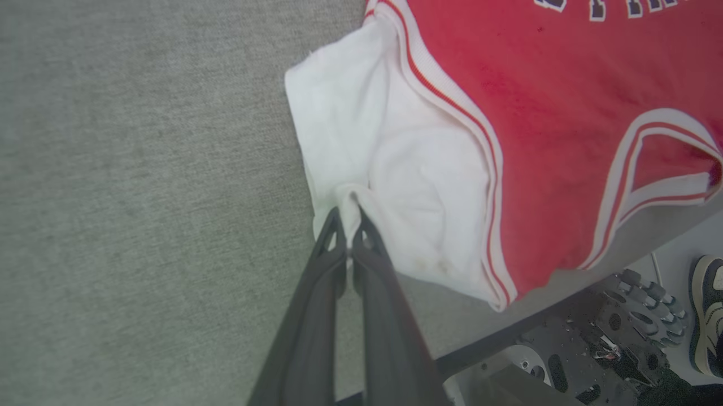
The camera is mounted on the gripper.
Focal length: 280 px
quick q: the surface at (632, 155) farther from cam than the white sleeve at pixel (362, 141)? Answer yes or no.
Yes
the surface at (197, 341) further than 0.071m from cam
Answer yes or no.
Yes
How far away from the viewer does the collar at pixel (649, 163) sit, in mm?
Somewhere near 171mm.
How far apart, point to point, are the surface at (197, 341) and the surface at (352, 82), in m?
That's roughly 0.131m.
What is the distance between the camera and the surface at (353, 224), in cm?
Looks like 9.0cm.
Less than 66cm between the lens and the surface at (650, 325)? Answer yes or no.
Yes
